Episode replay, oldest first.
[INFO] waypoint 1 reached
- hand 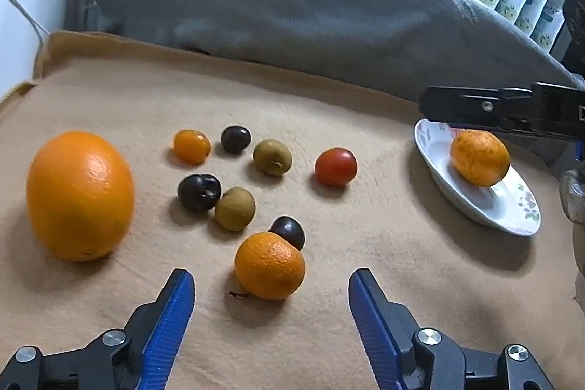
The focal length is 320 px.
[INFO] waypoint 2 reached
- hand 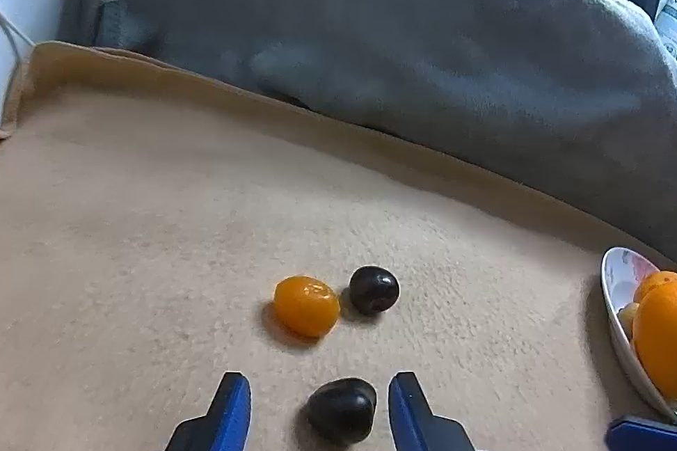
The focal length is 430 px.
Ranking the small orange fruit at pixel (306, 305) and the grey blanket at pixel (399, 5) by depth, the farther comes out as the grey blanket.
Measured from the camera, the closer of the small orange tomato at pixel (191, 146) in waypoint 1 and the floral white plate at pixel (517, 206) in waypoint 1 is the small orange tomato.
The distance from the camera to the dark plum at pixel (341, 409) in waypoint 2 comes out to 14.3 centimetres.
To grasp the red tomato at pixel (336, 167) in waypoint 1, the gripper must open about 3.4 centimetres.
